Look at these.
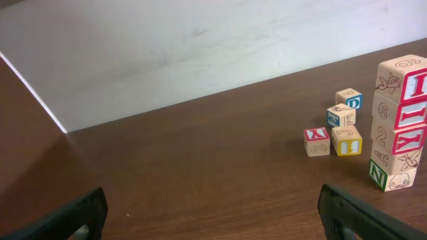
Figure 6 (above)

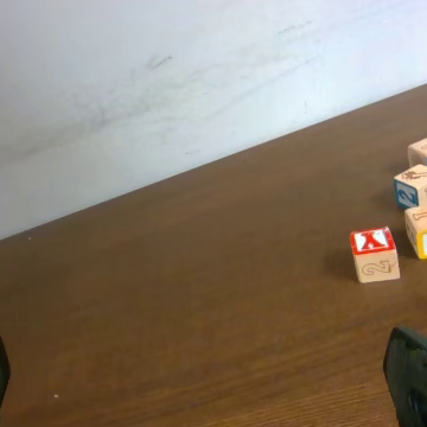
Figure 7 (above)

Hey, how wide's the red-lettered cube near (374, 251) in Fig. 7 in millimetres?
Around 31 millimetres.

